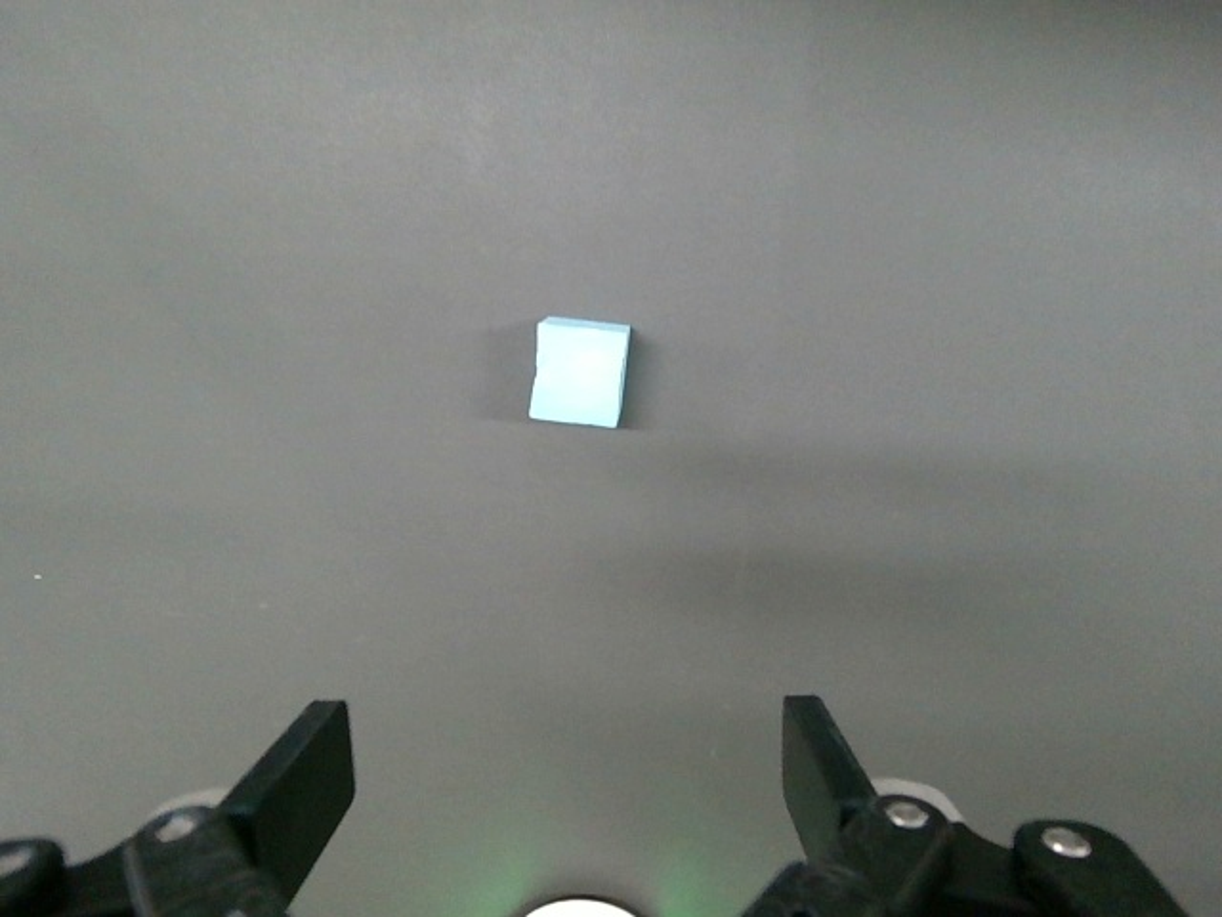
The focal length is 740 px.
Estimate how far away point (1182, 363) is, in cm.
51.4
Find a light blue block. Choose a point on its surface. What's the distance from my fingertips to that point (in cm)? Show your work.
Where the fingertips would meet: at (570, 746), depth ≈ 16.4 cm
Light blue block: at (583, 354), depth ≈ 47.1 cm
Ahead = object depth − fingertip depth = 47.1 − 16.4 = 30.7 cm
Right of the fingertips ≈ -1.1 cm
Down from the fingertips ≈ -13.4 cm
Total distance = √(ahead² + right² + down²) = √(30.7² + (-1.1)² + (-13.4)²) = 33.5 cm
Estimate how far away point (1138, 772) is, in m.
0.604
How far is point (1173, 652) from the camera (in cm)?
57.3
